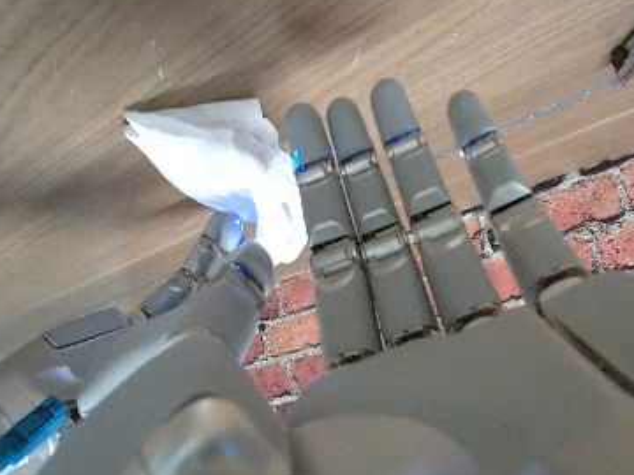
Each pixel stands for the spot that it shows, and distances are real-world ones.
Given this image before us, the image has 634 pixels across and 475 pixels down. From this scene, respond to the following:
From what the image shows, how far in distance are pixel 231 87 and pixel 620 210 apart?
543 millimetres

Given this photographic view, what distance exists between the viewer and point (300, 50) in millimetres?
196

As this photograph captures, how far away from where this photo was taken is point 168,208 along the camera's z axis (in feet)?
1.12

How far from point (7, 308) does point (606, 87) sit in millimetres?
673

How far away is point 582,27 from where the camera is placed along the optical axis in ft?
0.73

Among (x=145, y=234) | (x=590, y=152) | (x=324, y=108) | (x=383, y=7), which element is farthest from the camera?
(x=590, y=152)

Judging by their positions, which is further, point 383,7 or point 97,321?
point 97,321

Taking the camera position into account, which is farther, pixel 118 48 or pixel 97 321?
pixel 97 321

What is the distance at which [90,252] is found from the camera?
0.40 metres

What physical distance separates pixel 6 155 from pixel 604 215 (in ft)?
2.06

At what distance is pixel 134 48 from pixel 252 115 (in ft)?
0.20

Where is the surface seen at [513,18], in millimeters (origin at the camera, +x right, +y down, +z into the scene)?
(107, -109, 205)

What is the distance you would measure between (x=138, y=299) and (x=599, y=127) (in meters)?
0.65

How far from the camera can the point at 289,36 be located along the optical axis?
0.19 meters

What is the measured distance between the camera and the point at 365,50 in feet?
0.67

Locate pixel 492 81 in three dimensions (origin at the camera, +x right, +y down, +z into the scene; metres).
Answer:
(0.121, -0.098, 0.260)

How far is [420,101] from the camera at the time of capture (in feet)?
0.86

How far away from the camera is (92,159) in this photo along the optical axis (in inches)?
9.73

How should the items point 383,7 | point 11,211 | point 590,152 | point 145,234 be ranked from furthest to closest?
point 590,152 → point 145,234 → point 11,211 → point 383,7

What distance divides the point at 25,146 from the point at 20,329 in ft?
1.76

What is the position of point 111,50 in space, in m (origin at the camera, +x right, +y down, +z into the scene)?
(-0.084, -0.071, 0.175)

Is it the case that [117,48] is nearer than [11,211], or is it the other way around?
[117,48]

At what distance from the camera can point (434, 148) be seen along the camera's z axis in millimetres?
342
